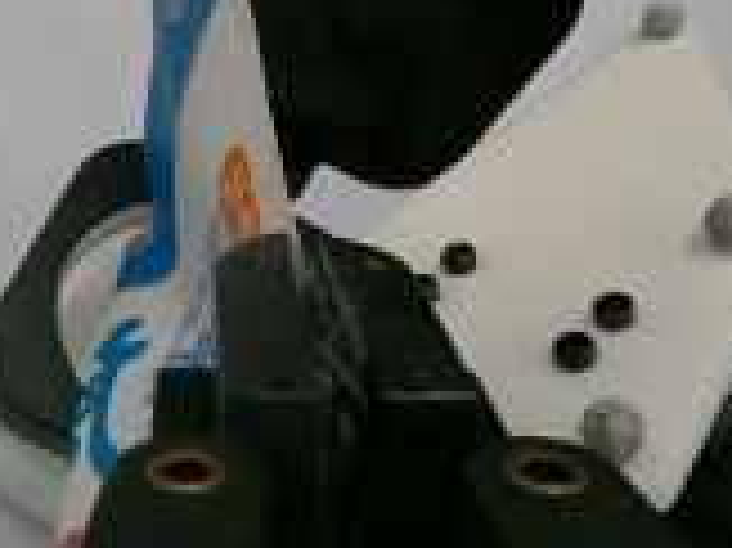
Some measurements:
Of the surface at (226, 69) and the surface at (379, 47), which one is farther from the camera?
I'd go with the surface at (379, 47).
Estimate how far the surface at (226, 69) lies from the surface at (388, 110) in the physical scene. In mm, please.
approx 84 millimeters
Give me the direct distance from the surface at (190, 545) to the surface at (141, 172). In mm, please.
Roughly 160 millimeters.
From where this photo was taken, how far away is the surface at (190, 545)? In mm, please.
65 millimeters from the camera.
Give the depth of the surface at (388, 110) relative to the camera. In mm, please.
The depth is 214 millimeters.
